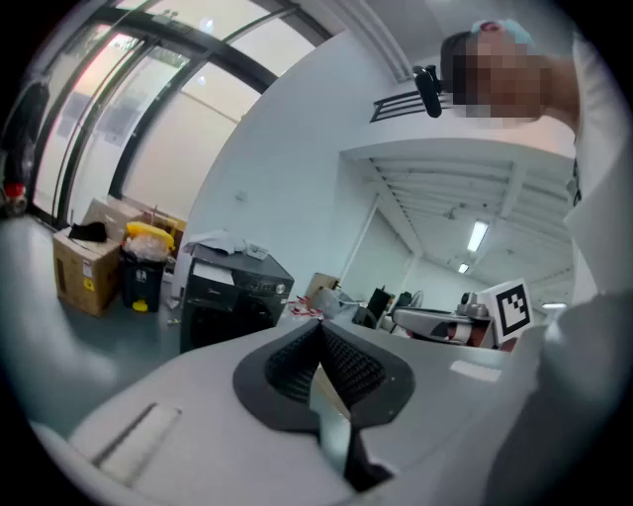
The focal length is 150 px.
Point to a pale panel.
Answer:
(212, 275)

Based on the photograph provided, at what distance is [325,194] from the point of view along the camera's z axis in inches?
72.20

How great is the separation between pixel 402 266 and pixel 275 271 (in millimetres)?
4754

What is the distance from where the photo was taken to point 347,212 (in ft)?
7.128

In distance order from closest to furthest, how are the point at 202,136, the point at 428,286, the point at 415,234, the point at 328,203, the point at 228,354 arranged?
the point at 228,354 → the point at 202,136 → the point at 328,203 → the point at 415,234 → the point at 428,286

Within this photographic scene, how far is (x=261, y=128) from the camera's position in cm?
115.8

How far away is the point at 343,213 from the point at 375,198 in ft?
2.684

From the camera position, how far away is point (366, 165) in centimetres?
197.7

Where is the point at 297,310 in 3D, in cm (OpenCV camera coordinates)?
(-18.6, 51.7, 124.4)

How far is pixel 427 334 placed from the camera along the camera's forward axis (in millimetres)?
157

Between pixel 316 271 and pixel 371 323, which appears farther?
pixel 371 323

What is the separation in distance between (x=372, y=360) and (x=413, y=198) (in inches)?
117.99

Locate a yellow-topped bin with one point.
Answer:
(146,266)

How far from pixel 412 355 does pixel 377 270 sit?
377.7 cm

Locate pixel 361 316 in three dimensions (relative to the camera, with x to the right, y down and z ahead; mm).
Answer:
(769, 1177, 2517)

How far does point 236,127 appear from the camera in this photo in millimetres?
1036

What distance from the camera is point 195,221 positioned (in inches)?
43.71

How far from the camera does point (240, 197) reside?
129.0 cm
